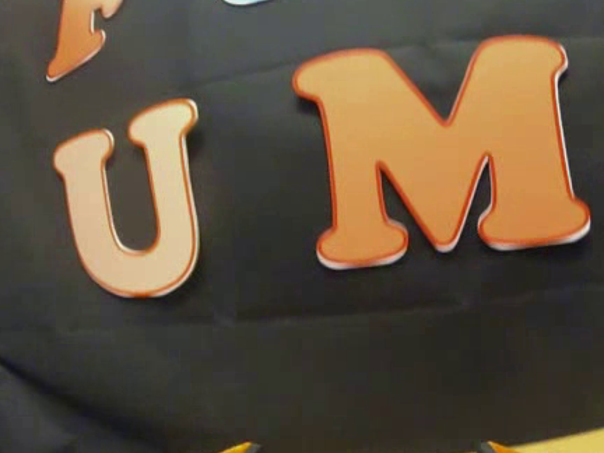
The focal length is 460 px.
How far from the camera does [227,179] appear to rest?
67.8 cm

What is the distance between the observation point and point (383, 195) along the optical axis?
0.607 m

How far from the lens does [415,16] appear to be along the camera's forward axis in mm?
587

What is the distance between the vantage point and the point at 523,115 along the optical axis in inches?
21.10

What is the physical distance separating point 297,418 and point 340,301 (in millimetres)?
256

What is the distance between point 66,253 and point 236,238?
14.67 inches

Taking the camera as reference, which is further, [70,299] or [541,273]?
[70,299]

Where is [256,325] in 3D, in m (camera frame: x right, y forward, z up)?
(-0.074, 0.688, -0.175)

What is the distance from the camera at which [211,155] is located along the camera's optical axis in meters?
0.683

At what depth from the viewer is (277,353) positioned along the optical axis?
2.246 ft

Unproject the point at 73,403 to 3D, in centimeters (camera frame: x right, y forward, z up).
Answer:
(-51.5, 81.5, -41.7)

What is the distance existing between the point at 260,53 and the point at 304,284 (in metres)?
0.411

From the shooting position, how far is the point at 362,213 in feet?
2.008

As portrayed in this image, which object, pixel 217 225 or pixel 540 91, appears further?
pixel 217 225

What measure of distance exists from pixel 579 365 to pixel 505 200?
32.4 centimetres

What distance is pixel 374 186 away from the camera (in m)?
0.604

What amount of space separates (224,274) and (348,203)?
236 millimetres

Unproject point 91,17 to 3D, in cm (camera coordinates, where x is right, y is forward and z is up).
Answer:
(-44.5, 75.2, 48.7)

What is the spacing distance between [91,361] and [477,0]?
0.988 metres

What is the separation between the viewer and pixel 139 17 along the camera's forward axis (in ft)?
2.362

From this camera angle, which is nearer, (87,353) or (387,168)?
(387,168)
